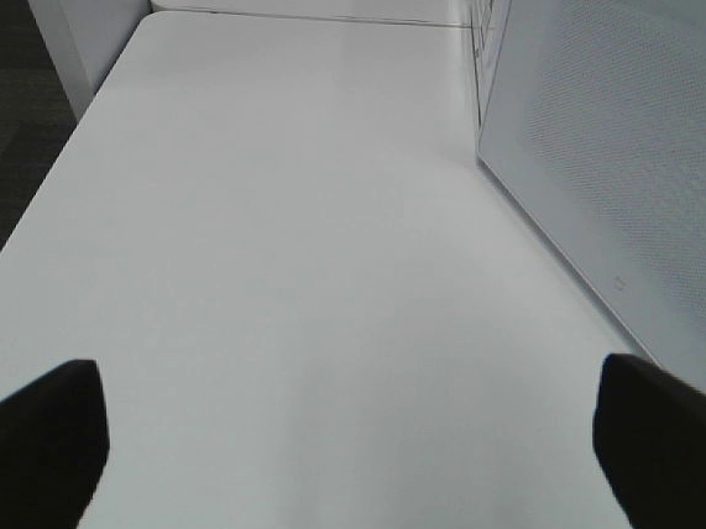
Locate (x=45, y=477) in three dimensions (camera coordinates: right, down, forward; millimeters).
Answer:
(-49, 34, 100)

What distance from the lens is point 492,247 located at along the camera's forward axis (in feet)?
1.50

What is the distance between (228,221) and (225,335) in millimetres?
104

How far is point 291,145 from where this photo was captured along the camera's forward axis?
1.741 ft

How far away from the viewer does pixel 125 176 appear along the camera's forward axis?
50.7cm

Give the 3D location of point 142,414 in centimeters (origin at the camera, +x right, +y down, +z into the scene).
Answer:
(-12.7, 9.1, 37.5)

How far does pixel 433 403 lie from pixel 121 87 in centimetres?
42.5

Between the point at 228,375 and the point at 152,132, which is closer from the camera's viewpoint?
the point at 228,375

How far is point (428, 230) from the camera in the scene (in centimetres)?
46.9

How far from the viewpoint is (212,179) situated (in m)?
0.50

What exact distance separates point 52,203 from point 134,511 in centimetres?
26.3

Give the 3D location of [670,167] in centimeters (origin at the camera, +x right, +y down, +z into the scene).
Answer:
(16.8, -5.1, 32.4)

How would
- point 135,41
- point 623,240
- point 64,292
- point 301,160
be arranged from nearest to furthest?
point 623,240, point 64,292, point 301,160, point 135,41

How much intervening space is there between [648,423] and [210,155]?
469mm

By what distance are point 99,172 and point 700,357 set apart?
456mm

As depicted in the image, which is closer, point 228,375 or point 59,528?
point 59,528

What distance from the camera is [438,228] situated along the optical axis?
47.1 cm

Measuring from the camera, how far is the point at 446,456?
14.16 inches

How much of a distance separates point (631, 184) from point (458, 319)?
13.8cm

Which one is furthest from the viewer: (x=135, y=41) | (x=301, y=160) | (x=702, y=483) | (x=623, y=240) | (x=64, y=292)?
(x=135, y=41)

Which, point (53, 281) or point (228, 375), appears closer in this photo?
point (228, 375)

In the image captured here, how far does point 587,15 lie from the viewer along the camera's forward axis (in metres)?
0.35

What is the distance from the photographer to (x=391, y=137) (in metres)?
0.54
